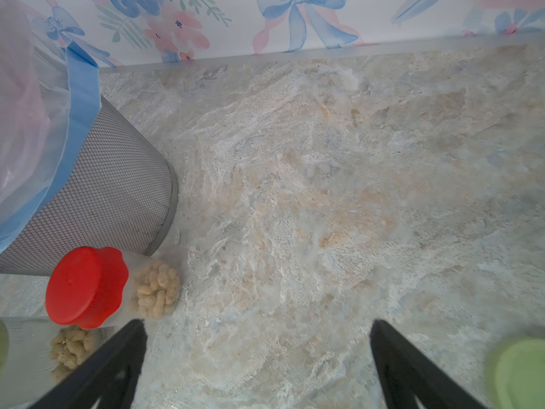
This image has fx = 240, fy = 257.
<question>Would a left-to-right scan of this photo reach the red lid located at (x=90, y=275) before the green lid located at (x=539, y=375)?</question>
<answer>Yes</answer>
<question>Which way should the wrist camera pan, left or right, to push the green lid located at (x=539, y=375) out of the image soonest?</question>
<answer>Left</answer>
<question>To tow the red-lidded jar located at (x=109, y=287) toward the nearer side edge of the picture, do you pull it right?</question>
<answer>No</answer>
<question>Seen from the wrist camera, should the robot steer its gripper left or right to approach the red-lidded jar located at (x=109, y=287)?</question>
<answer>Left</answer>
<question>Suppose the red lid located at (x=90, y=275) gets flicked horizontally so it crosses the whole picture before leaving. Does it go left or right?</question>
<answer>Right</answer>
